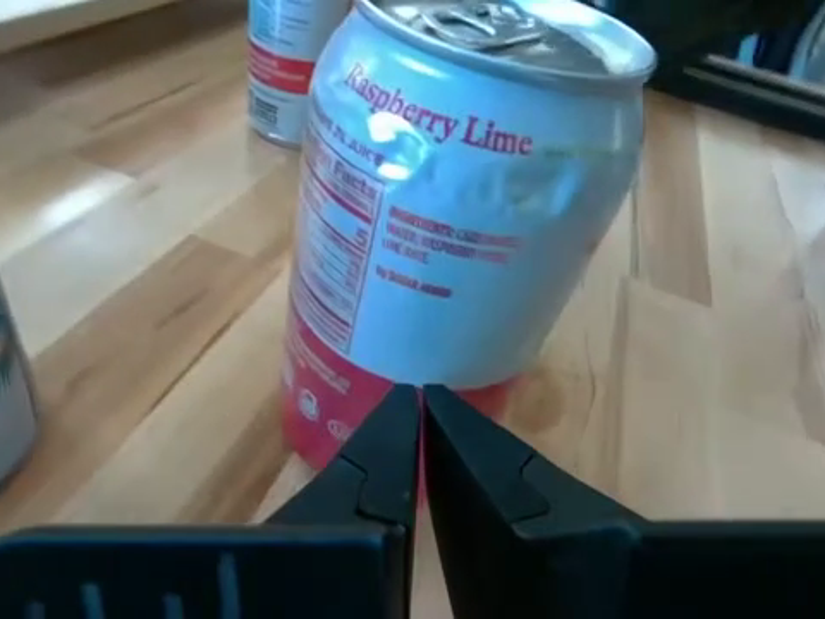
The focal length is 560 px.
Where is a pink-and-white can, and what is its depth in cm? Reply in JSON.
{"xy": [473, 140], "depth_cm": 9.3}
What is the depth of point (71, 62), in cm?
32.9
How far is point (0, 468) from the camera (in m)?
0.138
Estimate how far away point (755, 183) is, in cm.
37.4
